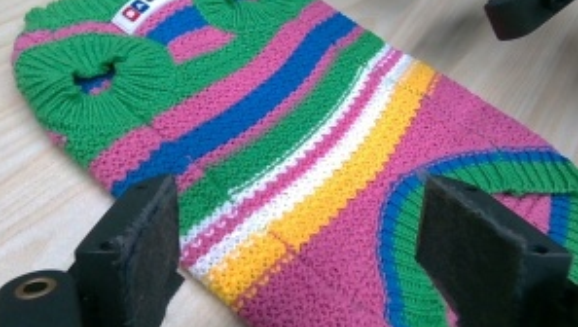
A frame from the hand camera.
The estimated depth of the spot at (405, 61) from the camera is 22.9 cm.
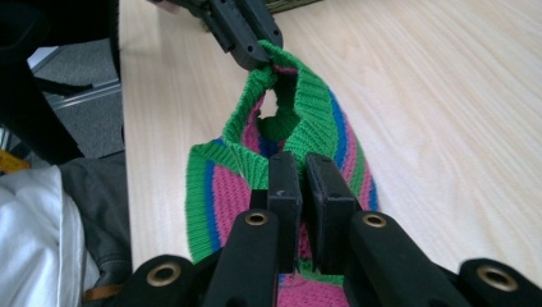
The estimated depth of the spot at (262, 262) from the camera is 5.5 cm.
